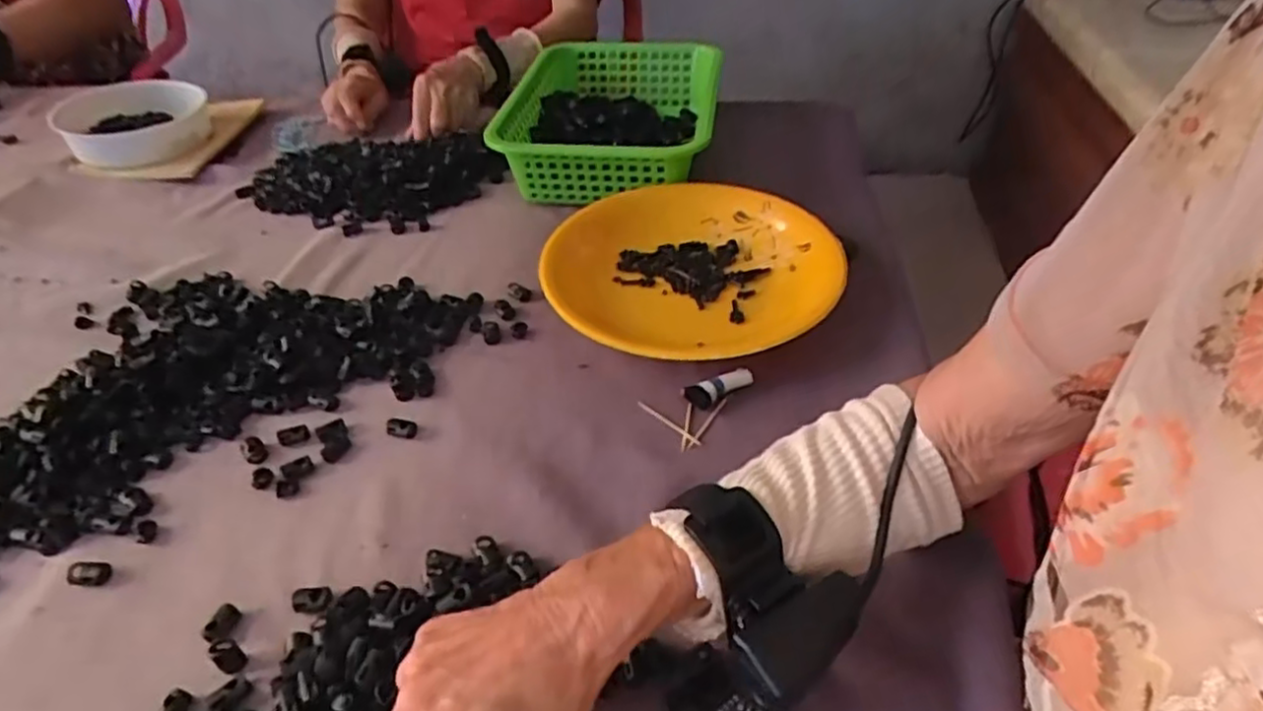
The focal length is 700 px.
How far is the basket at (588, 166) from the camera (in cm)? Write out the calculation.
Edges: (484, 129), (713, 129)
Physical size ~ 25.4 cm
Size in the image = 713 - 484 = 229 px
Depth = focal length * physical size / size in the image = 700 * 25.4 / 229 = 77.6 cm
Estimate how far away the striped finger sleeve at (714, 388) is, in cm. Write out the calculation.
Edges: (687, 400), (753, 376)
Physical size ~ 5.1 cm
Size in the image = sqrt((753 - 687)**2 + (400 - 376)**2) = 70 px
Depth = focal length * physical size / size in the image = 700 * 5.1 / 70 = 51.0 cm
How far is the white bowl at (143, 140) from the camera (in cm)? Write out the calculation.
Edges: (47, 124), (208, 101)
Physical size ~ 19.6 cm
Size in the image = sqrt((208 - 47)**2 + (124 - 101)**2) = 163 px
Depth = focal length * physical size / size in the image = 700 * 19.6 / 163 = 84.2 cm
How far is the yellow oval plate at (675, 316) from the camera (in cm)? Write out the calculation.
Edges: (538, 271), (848, 271)
Physical size ~ 26.1 cm
Size in the image = 848 - 538 = 310 px
Depth = focal length * physical size / size in the image = 700 * 26.1 / 310 = 58.9 cm
